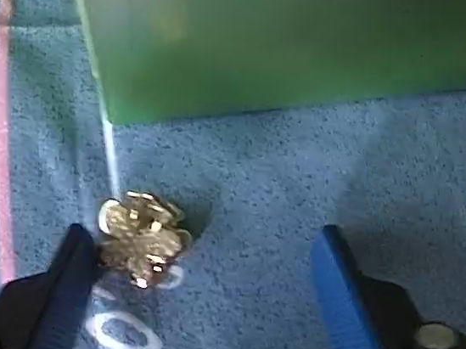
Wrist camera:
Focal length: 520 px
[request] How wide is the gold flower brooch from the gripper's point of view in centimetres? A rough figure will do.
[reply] 2 cm
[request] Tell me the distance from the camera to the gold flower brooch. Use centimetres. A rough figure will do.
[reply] 12 cm
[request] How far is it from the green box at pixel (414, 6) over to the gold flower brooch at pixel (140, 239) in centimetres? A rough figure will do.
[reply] 9 cm
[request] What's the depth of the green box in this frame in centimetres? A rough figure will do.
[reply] 11 cm
